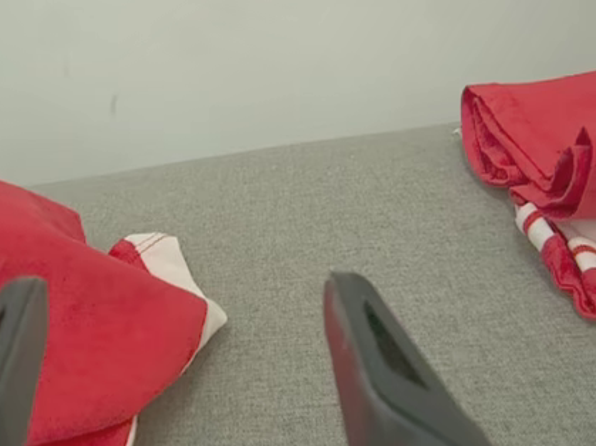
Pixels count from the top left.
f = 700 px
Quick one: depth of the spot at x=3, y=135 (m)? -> 0.620 m
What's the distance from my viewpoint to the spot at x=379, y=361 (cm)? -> 9.2 cm
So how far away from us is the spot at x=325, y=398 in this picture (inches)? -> 9.7 in
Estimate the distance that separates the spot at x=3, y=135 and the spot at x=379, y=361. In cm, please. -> 60.6 cm
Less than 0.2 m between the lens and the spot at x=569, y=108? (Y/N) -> N
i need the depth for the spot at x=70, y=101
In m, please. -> 0.612 m
